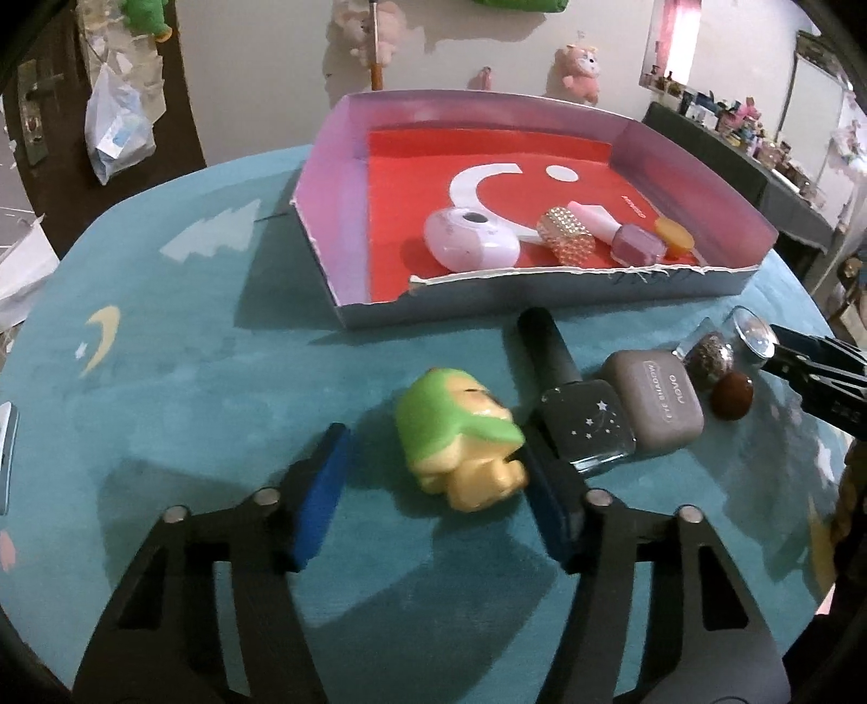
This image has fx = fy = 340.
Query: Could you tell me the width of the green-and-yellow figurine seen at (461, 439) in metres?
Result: 0.035
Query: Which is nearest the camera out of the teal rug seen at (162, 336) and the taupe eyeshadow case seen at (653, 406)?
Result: taupe eyeshadow case
